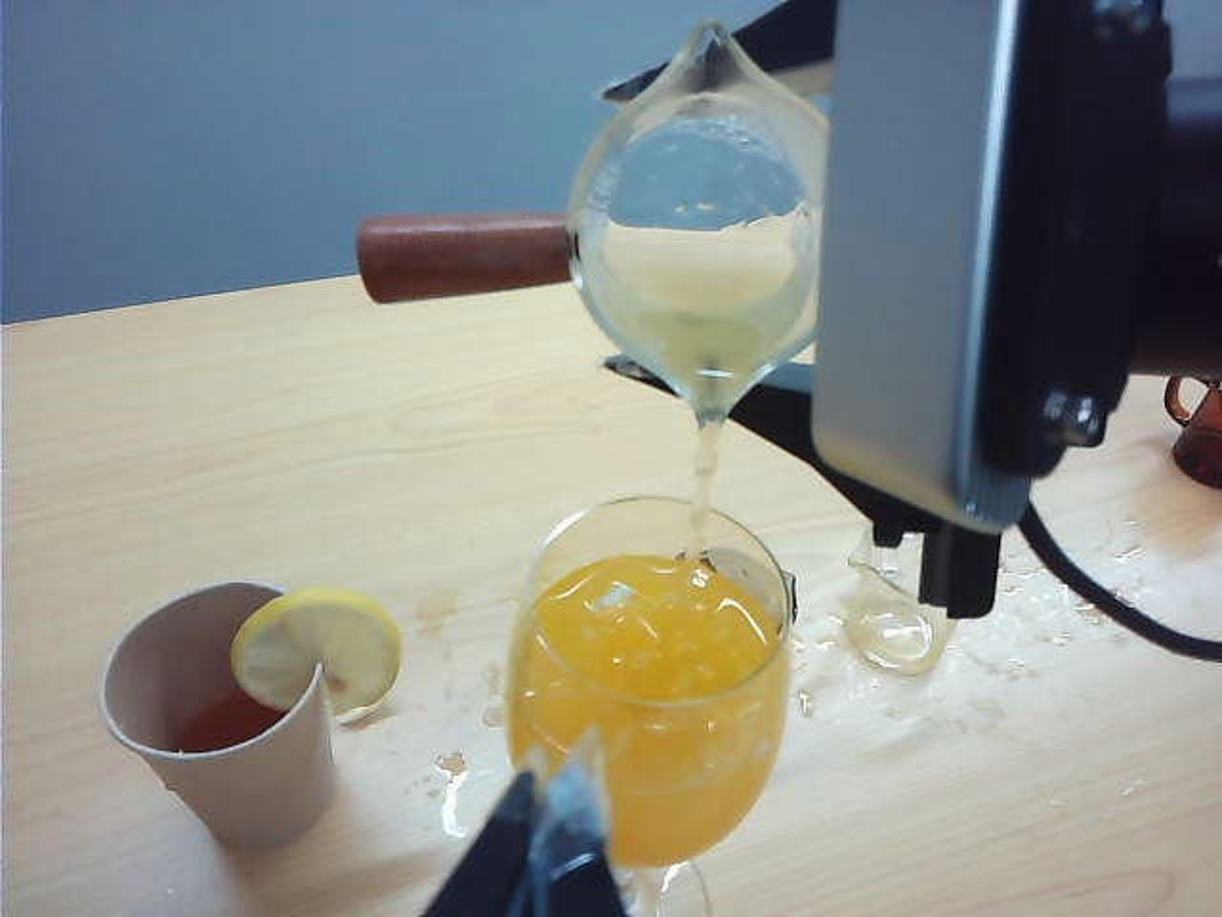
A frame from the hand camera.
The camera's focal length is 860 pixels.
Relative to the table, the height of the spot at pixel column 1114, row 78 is 13.1 in.
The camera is 14.3 in above the table.
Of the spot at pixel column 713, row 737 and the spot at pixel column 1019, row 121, the spot at pixel column 1019, row 121 is higher.
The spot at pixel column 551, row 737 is 6.4 in above the table.
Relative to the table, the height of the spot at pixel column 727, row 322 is 10.4 in.
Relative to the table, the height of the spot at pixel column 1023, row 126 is 12.9 in.
